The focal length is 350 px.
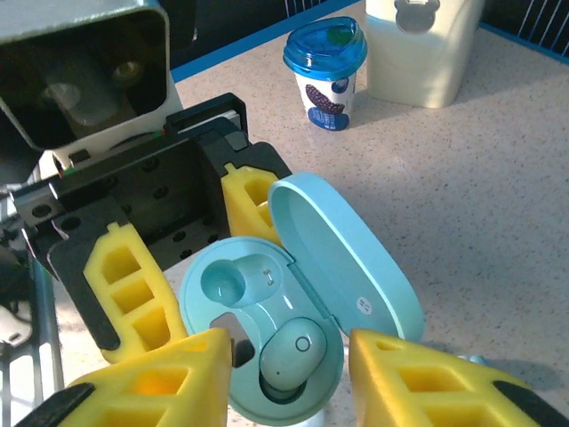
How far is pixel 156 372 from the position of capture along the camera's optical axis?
0.233 feet

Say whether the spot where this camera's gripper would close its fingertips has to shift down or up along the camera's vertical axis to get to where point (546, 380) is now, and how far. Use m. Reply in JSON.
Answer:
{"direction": "down", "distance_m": 0.090}

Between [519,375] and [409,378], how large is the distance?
0.267 meters

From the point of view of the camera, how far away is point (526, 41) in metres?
0.519

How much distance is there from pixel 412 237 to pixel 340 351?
272 millimetres

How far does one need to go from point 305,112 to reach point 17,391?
1.491 feet

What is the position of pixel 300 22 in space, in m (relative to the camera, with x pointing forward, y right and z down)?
(0.668, 0.028, -0.375)

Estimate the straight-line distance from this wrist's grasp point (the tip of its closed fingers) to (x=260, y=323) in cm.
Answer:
1.4

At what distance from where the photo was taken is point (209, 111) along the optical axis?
0.150 metres

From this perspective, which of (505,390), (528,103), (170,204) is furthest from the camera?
(528,103)

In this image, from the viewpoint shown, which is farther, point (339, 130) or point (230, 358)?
point (339, 130)

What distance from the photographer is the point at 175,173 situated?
141mm

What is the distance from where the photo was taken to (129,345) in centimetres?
9.9

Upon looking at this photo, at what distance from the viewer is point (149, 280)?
0.108 m

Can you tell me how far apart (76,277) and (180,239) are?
63mm

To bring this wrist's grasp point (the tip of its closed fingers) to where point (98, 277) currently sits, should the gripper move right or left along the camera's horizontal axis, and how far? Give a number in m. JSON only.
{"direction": "left", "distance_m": 0.058}

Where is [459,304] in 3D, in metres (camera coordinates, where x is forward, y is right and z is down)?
(0.306, 0.154, 0.078)

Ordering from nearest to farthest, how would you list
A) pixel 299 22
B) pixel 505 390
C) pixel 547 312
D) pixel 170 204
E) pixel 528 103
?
pixel 505 390, pixel 170 204, pixel 547 312, pixel 528 103, pixel 299 22

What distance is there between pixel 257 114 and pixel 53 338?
1.225 ft

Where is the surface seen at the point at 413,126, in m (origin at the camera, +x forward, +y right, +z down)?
(0.443, 0.164, -0.115)

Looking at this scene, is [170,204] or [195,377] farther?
[170,204]

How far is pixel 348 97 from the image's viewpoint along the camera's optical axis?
421mm

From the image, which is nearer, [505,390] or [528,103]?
[505,390]

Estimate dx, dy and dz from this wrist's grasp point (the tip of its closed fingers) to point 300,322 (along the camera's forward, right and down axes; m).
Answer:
(0.011, 0.003, -0.003)

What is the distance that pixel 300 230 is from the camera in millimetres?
111

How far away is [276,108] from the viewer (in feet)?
1.677

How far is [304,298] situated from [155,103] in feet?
0.254
